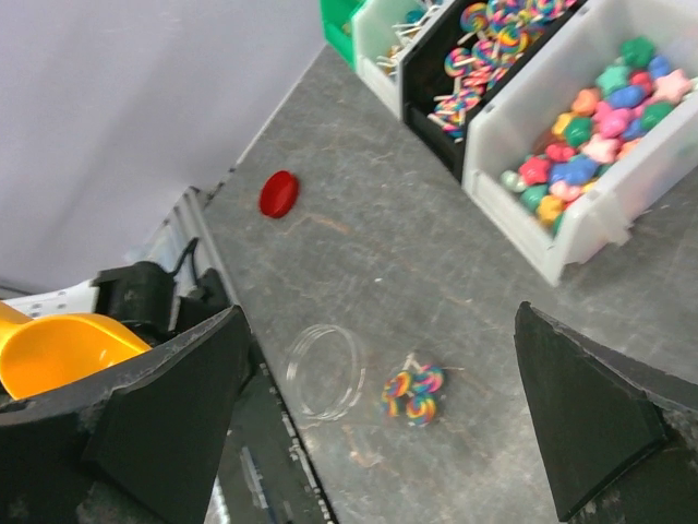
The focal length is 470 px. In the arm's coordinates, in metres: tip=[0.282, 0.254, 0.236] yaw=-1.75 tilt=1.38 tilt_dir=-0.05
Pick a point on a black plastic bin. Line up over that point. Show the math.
Black plastic bin: at (426, 82)
Going straight down, the gripper lands at: (582, 408)
Error right in the image ≈ -0.075 m
Error up in the image ≈ 0.300 m
Image right, in the arm's axes = (cos(yaw), sin(yaw)) = (cos(-1.75), sin(-1.75)) = (-0.178, -0.984)
Image up, in the arm's axes = (-sin(yaw), cos(yaw)) = (0.984, -0.178)
Move = error right × image right + error up × image up = -0.075 × (-0.178, -0.984) + 0.300 × (0.984, -0.178) = (0.309, 0.020) m
Target = tip + move = (0.282, 0.254) + (0.309, 0.020) = (0.591, 0.274) m
Length of the move = √(0.309² + 0.020²) = 0.310 m
Lined up before the move (within 0.02 m)? 0.310 ≥ 0.02, so no
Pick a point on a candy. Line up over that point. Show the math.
Candy: at (639, 48)
Going straight down, the gripper lands at: (582, 408)
Error right in the image ≈ 0.095 m
Error up in the image ≈ 0.237 m
Image right, in the arm's axes = (cos(yaw), sin(yaw)) = (cos(-1.75), sin(-1.75)) = (-0.178, -0.984)
Image up, in the arm's axes = (-sin(yaw), cos(yaw)) = (0.984, -0.178)
Move = error right × image right + error up × image up = 0.095 × (-0.178, -0.984) + 0.237 × (0.984, -0.178) = (0.216, -0.136) m
Target = tip + move = (0.282, 0.254) + (0.216, -0.136) = (0.498, 0.118) m
Length of the move = √(0.216² + (-0.136)²) = 0.255 m
Lined up before the move (within 0.02 m)? 0.255 ≥ 0.02, so no
